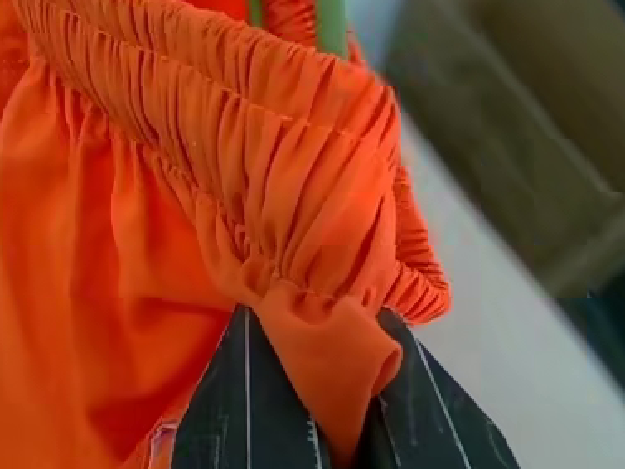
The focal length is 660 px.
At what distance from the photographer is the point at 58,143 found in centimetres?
12.3

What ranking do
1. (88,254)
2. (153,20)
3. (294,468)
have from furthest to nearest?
1. (88,254)
2. (153,20)
3. (294,468)

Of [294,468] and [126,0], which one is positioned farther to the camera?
[126,0]

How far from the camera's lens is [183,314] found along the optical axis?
0.109m

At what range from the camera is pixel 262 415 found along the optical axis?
0.209 ft

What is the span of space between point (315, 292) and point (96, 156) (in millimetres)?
65

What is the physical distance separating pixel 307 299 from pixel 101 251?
0.203 feet

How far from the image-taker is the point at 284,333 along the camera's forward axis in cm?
6.7

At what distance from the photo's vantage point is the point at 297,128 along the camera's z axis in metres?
0.069

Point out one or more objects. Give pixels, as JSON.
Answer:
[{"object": "cardboard box", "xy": [567, 123]}]

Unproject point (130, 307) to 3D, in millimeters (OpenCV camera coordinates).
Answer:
(-32, 13, 112)

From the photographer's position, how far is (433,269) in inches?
4.21

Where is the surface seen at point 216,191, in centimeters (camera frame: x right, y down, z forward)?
(-1.2, -0.5, 8.0)

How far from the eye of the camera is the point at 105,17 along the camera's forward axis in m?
0.094

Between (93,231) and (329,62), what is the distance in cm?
6.6

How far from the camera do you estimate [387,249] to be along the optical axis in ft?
0.231

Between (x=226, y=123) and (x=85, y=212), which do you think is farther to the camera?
(x=85, y=212)
